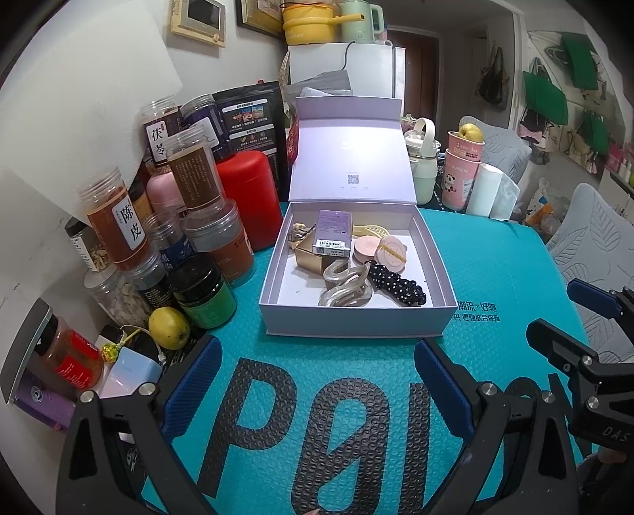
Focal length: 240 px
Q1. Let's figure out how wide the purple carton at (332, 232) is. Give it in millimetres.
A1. Roughly 51 mm.

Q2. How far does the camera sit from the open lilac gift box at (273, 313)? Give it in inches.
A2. The open lilac gift box at (273, 313) sits about 10.1 in away.

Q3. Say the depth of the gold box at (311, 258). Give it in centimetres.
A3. The gold box at (311, 258) sits about 33.7 cm away.

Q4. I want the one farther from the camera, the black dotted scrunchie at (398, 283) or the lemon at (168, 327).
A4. The black dotted scrunchie is farther.

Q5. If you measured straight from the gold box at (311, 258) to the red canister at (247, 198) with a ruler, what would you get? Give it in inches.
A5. Approximately 5.1 in.

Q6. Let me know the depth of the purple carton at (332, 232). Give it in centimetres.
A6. Approximately 33.6 cm.

